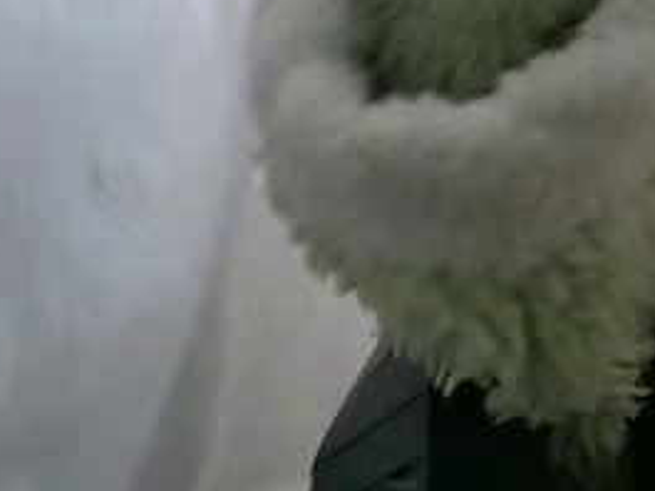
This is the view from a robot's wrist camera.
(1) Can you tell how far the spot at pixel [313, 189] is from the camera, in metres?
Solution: 0.06 metres
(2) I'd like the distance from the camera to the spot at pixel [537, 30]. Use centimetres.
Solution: 6 centimetres
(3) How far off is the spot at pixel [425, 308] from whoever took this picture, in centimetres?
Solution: 6 centimetres
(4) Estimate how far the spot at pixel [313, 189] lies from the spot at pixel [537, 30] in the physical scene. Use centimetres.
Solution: 2 centimetres
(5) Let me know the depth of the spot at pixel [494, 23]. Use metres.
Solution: 0.06 metres
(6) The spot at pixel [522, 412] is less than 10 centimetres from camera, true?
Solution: Yes
